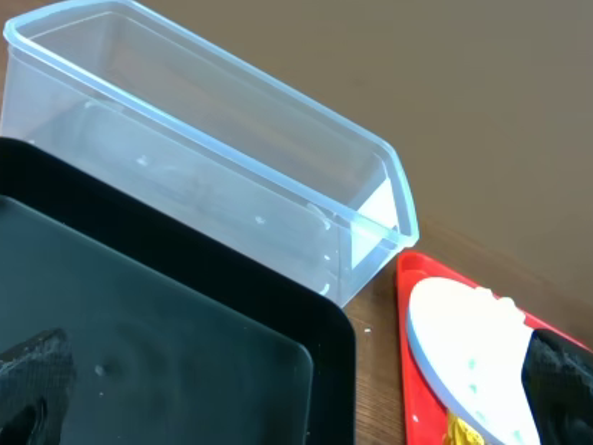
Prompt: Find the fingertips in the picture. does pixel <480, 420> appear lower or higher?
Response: Lower.

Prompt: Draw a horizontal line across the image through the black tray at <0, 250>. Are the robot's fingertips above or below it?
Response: Below.

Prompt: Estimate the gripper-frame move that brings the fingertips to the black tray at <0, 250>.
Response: Left 178 millimetres; down 81 millimetres; forward 158 millimetres.

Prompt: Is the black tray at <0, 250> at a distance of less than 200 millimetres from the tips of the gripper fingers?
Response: No.

